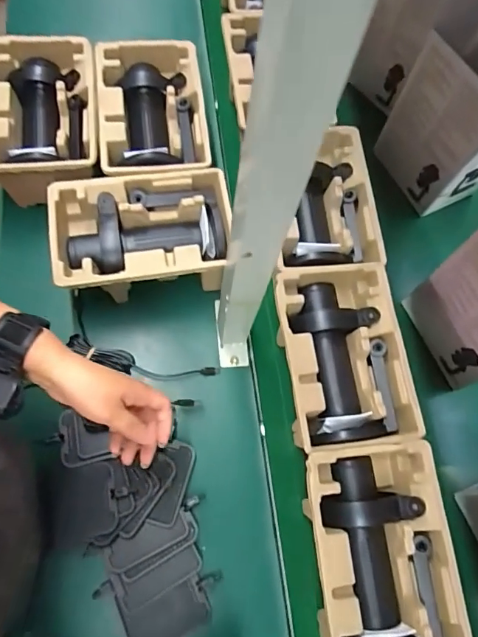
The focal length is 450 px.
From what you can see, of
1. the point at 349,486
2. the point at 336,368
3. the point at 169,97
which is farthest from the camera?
the point at 169,97

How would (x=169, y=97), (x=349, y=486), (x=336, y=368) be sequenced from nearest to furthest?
(x=349, y=486) < (x=336, y=368) < (x=169, y=97)

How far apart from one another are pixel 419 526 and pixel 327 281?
0.304 metres

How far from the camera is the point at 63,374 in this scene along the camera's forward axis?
16.18 inches

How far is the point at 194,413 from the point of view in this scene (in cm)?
63.1

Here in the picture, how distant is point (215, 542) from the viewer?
582 mm

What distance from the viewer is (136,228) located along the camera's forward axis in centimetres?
60.8

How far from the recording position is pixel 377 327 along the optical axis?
57.3 cm

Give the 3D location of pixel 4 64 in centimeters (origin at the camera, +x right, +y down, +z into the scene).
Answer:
(-33.9, -36.7, 65.7)

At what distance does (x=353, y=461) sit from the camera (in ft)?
1.765

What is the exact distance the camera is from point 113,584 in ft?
1.729

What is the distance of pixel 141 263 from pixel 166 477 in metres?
0.266

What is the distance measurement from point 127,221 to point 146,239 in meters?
0.033

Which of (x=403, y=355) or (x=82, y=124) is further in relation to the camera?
(x=82, y=124)

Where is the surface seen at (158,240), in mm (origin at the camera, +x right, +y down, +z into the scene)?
(-106, -102, 595)

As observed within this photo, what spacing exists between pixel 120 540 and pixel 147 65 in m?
0.668

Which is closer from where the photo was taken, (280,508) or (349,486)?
(349,486)

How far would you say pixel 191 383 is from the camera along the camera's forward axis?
63.5 centimetres

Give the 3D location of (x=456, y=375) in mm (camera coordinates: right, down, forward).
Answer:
(303, 79, 632)

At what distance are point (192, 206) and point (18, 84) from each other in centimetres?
32.6

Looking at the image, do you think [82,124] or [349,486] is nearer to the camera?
[349,486]

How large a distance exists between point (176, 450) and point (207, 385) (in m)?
0.098

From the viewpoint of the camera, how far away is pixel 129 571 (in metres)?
0.528
